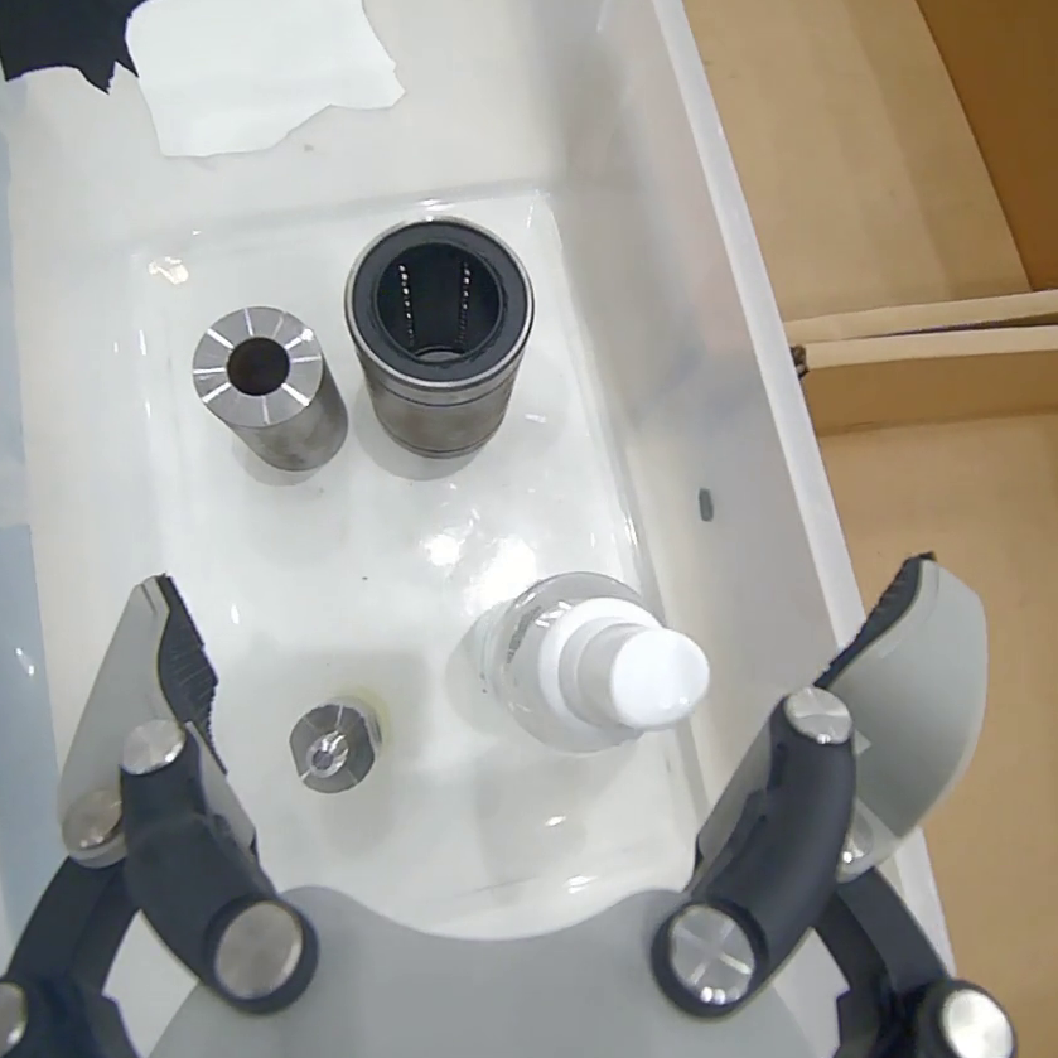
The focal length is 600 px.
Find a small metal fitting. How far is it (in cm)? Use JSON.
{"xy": [338, 745], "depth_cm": 16.3}
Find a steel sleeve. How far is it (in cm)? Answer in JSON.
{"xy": [267, 385], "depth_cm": 18.5}
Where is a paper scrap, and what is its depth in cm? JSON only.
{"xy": [261, 64], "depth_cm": 17.1}
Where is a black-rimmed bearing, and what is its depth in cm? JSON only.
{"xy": [438, 331], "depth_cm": 21.1}
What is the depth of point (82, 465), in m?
0.211
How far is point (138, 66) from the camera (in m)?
0.161
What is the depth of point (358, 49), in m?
0.173
